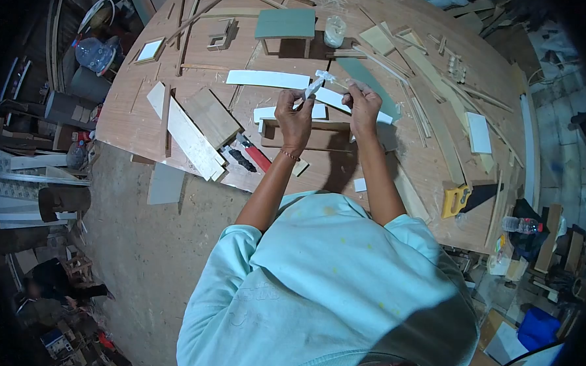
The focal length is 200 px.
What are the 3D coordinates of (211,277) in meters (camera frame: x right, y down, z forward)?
(-0.106, 0.121, 0.225)

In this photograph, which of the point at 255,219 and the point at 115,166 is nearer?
the point at 255,219

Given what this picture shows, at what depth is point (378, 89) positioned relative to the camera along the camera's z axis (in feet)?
1.819

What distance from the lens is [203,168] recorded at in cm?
56.0

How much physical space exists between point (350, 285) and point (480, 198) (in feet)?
2.366

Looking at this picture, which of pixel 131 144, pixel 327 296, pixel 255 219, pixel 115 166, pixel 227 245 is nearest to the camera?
pixel 327 296

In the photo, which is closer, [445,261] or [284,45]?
[445,261]

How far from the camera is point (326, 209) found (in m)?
0.355

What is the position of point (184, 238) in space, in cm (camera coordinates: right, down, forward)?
(-82.9, 41.9, 134.2)

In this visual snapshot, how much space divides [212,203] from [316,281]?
1.286m

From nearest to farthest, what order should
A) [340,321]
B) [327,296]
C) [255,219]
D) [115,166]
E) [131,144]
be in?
1. [340,321]
2. [327,296]
3. [255,219]
4. [131,144]
5. [115,166]

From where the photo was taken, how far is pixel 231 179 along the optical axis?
567mm

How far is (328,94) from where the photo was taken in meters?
0.553

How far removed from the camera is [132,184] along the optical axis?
1.420 metres

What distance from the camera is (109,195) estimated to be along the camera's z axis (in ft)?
4.764

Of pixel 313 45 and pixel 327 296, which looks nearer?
pixel 327 296

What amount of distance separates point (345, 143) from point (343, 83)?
0.715 feet

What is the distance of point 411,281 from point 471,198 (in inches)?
23.53

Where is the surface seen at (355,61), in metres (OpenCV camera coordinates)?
(0.205, -0.405, 0.561)

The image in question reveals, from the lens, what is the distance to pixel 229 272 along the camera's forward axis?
24.5 centimetres

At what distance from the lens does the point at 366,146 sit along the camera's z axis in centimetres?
34.4

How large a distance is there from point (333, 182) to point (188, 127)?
0.476 meters

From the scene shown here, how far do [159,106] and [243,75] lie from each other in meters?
0.321
